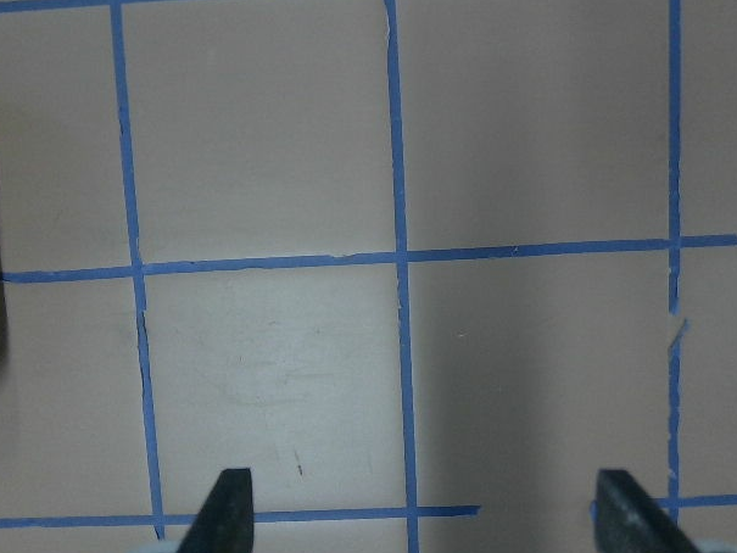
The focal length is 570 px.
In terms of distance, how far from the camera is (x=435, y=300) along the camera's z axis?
1.700 feet

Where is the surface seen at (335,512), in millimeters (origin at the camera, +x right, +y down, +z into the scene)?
(-32, 228, 552)

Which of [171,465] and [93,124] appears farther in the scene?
[171,465]

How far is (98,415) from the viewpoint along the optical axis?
0.55 meters

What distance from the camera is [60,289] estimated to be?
0.53 metres

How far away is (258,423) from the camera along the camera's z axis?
54.3 centimetres

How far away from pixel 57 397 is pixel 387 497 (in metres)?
0.33

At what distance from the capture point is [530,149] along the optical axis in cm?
49.5

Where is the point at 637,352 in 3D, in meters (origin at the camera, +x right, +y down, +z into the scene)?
(0.247, 0.070, 0.516)

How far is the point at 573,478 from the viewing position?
0.54 metres

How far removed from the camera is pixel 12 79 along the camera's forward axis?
50.8 cm

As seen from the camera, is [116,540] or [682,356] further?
[116,540]

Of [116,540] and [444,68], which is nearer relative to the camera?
[444,68]

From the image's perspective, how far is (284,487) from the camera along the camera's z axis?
0.55 metres

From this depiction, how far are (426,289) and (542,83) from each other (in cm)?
20.5

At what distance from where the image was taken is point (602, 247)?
50.4 cm

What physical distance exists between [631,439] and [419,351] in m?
0.22

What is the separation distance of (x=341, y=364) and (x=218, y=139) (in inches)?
9.10

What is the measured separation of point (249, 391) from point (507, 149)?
323 mm

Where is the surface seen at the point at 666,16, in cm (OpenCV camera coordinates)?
(25.1, -21.9, 47.2)

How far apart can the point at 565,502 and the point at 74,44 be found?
0.61 m
